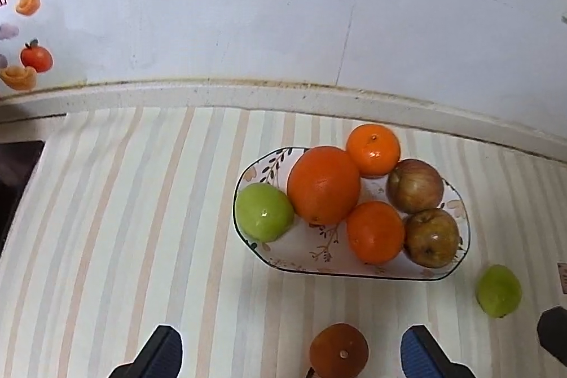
Should the camera pan left to bring the loose green fruit seen at (499, 290) to the centre of the shot?
No

From this camera angle, which side of the loose green fruit seen at (499, 290) should you avoid searching to find the dark tangerine seen at (338, 352): left or right?
Right

